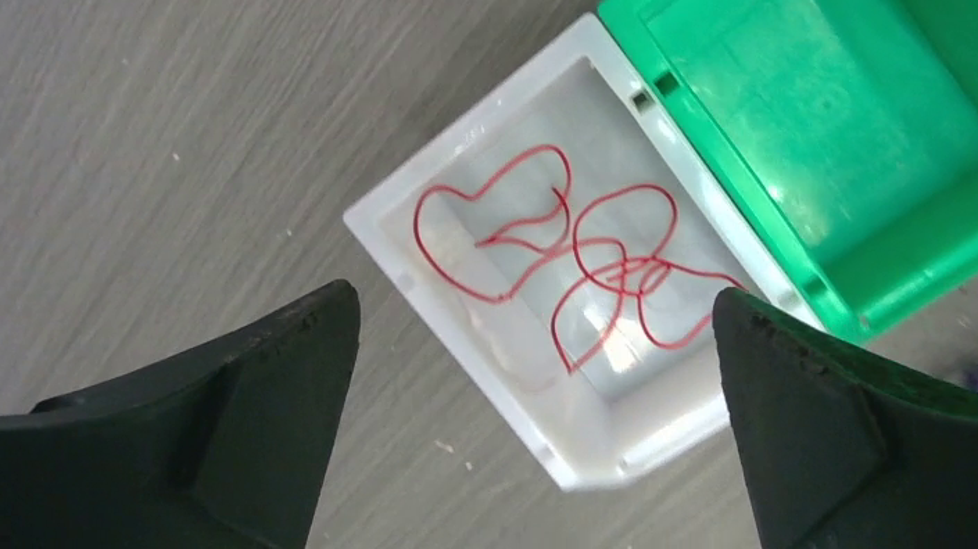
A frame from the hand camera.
To reach the horizontal middle of the picture, the green bin at (864,36) must slide left.
The green bin at (864,36) is placed, relative to the white bin at (606,395), to the right in this shot.
The green bin at (864,36) is the target; the vertical direction the white bin at (606,395) needs to travel in the image is up.
